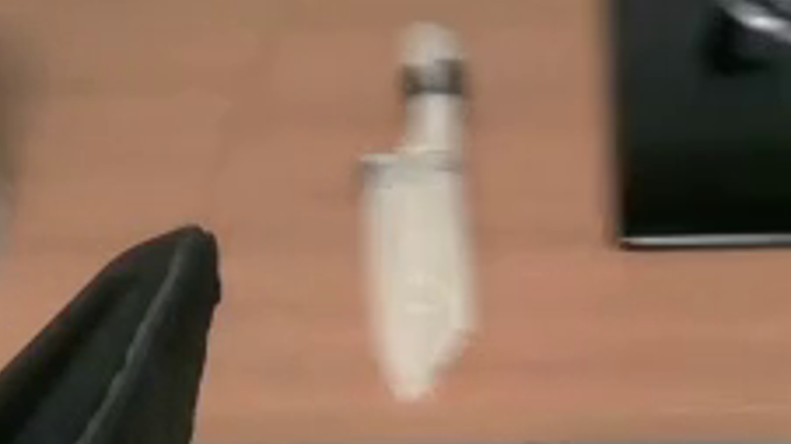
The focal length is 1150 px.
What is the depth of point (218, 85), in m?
0.606
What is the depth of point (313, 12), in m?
0.662
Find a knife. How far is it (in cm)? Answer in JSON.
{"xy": [414, 180], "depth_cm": 51.5}
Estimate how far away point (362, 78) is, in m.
0.605
